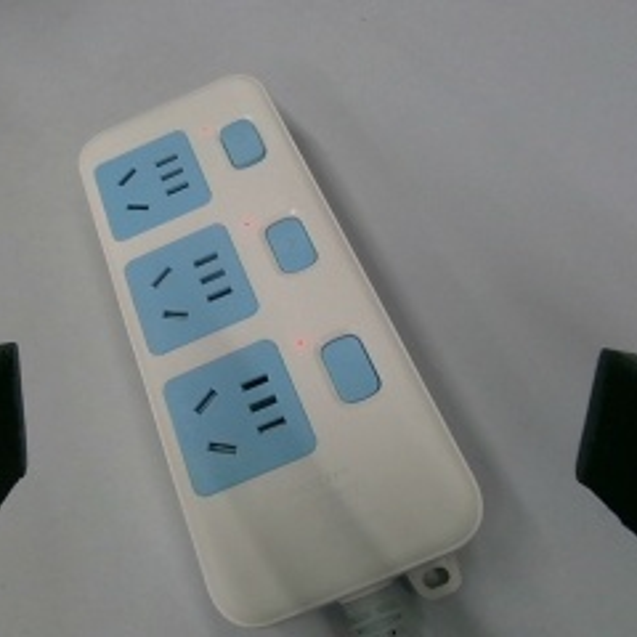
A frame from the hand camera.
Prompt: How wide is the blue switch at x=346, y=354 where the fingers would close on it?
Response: 1.1 cm

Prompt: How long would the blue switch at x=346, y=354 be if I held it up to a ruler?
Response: 1.8 cm

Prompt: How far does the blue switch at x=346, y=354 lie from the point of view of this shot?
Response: 15.4 cm

